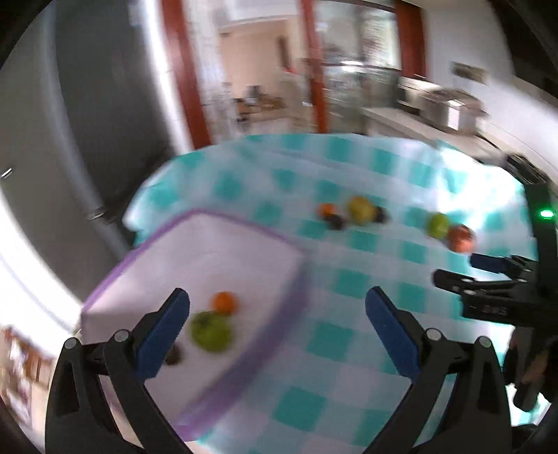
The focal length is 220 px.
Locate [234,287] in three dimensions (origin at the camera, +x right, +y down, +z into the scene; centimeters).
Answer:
(-7.9, 10.7, 37.7)

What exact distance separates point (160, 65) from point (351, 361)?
4.423 ft

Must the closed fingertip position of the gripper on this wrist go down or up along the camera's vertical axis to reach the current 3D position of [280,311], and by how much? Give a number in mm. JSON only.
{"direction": "down", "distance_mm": 57}

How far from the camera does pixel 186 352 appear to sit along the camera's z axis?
0.285m

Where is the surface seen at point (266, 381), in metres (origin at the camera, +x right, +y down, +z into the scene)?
(-0.015, 0.212, 0.246)

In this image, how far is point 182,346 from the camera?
11.52 inches

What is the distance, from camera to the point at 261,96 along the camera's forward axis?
4.240m

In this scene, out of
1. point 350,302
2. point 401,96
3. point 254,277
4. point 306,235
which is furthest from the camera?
point 401,96

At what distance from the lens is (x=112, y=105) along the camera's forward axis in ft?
1.510

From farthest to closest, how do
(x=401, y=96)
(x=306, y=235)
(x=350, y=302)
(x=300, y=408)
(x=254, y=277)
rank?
(x=401, y=96), (x=306, y=235), (x=254, y=277), (x=350, y=302), (x=300, y=408)

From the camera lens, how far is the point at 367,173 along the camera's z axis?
0.464 metres

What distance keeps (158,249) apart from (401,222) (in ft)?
1.705

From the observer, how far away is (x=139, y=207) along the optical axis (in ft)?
1.223

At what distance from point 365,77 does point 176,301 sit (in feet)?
5.529

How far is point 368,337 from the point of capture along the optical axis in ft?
0.902

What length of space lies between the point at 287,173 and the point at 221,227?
0.237 meters

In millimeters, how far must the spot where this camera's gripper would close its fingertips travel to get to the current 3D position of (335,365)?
213

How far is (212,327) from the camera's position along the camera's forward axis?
10.46 inches

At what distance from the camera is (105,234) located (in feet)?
1.670

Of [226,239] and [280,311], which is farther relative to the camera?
[226,239]

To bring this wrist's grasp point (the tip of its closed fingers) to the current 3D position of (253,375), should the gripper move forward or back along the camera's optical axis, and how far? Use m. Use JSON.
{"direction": "forward", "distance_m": 0.123}

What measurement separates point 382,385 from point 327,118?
1.322m

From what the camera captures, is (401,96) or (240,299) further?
(401,96)

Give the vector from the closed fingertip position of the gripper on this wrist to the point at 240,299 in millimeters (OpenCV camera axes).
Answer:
(-65, 88, 226)

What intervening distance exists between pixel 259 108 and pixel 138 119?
4.354 metres

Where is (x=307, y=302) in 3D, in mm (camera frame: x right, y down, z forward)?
(49, 121, 340)

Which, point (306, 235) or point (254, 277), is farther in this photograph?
point (306, 235)
